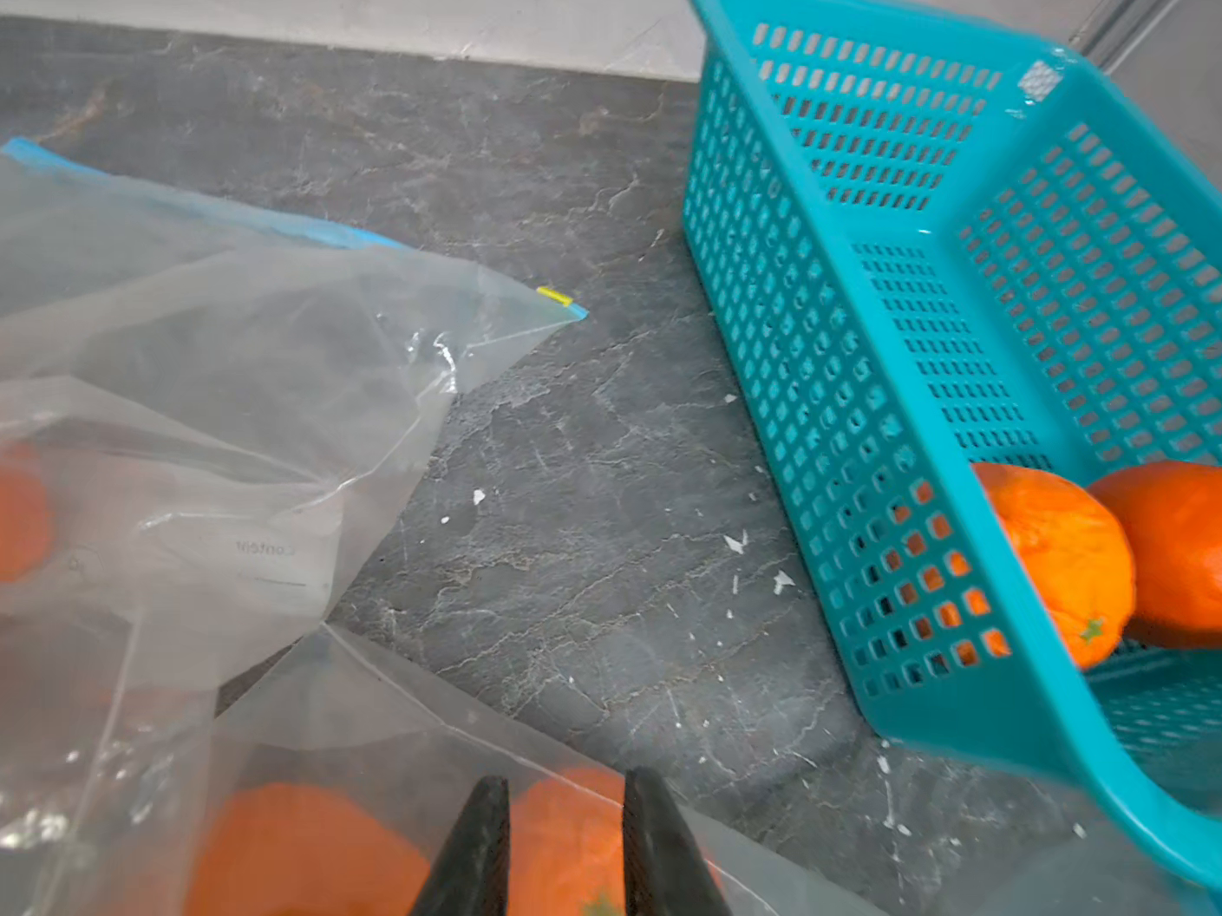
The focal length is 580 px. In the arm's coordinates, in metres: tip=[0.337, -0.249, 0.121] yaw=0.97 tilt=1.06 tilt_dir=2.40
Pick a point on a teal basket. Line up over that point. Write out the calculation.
Teal basket: at (988, 284)
Going straight down, the gripper lands at: (491, 847)
Gap right in the picture ≈ 0.291 m
Gap up in the picture ≈ 0.287 m
Picture right, in the arm's axes = (cos(yaw), sin(yaw)) = (cos(0.97), sin(0.97)) = (0.565, 0.825)
Picture up, in the arm's axes = (-sin(yaw), cos(yaw)) = (-0.825, 0.565)
Move = gap right · picture right + gap up · picture up = 0.291 · (0.565, 0.825) + 0.287 · (-0.825, 0.565) = (-0.072, 0.402) m
New position = tip + move = (0.337, -0.249) + (-0.072, 0.402) = (0.265, 0.153) m
Length of the move = √((-0.072)² + 0.402²) = 0.408 m
Lined up already (within 0.02 m)? 0.408 ≥ 0.02, so no
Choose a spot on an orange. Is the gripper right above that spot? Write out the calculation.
Orange: at (1213, 530)
Going straight down, the gripper lands at: (491, 847)
Gap right in the picture ≈ 0.259 m
Gap up in the picture ≈ 0.095 m
Picture right, in the arm's axes = (cos(yaw), sin(yaw)) = (cos(0.97), sin(0.97)) = (0.565, 0.825)
Picture up, in the arm's axes = (-sin(yaw), cos(yaw)) = (-0.825, 0.565)
Move = gap right · picture right + gap up · picture up = 0.259 · (0.565, 0.825) + 0.095 · (-0.825, 0.565) = (0.068, 0.267) m
New position = tip + move = (0.337, -0.249) + (0.068, 0.267) = (0.405, 0.018) m
Length of the move = √(0.068² + 0.267²) = 0.276 m
Lined up (within 0.02 m)? 0.276 ≥ 0.02, so no
